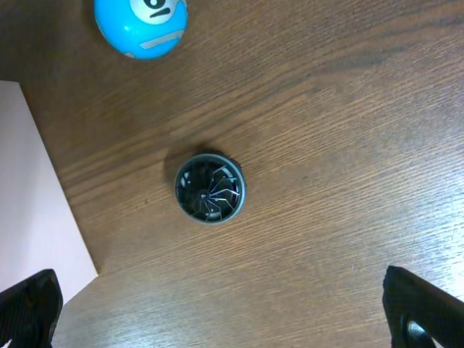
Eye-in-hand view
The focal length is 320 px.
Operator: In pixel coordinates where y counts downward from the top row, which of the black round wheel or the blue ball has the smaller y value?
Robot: The blue ball
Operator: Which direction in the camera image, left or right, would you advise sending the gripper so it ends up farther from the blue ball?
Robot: Right
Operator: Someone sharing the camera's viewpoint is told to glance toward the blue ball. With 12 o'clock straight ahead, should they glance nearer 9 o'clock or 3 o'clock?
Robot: 9 o'clock
